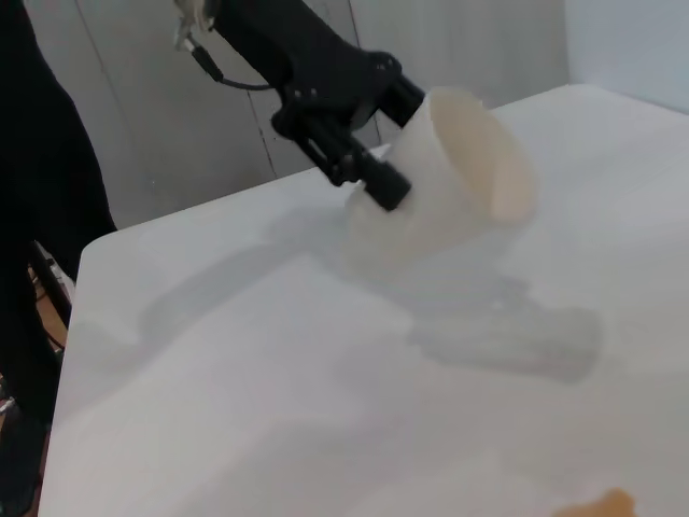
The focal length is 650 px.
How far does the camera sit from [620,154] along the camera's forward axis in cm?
60.9

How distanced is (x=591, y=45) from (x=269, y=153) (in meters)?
1.279

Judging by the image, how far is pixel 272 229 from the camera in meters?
0.621

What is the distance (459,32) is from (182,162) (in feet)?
3.024

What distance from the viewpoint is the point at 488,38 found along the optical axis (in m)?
1.196

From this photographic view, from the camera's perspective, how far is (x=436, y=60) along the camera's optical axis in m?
1.429

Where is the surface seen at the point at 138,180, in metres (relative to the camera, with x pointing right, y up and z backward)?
(-0.609, 0.228, -1.868)

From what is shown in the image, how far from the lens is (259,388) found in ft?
1.387

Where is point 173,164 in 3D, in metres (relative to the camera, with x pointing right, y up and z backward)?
(-0.508, 0.274, -1.868)

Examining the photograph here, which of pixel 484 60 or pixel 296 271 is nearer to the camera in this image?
pixel 296 271

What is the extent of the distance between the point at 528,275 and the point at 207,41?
147.8cm

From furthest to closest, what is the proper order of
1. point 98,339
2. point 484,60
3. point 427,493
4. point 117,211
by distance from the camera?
point 117,211
point 484,60
point 98,339
point 427,493

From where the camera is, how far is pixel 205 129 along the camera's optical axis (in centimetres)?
184.1

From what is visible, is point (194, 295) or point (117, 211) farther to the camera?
point (117, 211)

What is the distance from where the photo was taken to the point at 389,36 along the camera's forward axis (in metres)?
1.616

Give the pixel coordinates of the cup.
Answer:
(451, 183)

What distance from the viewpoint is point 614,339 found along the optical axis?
39.6cm

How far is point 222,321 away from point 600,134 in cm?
41.8
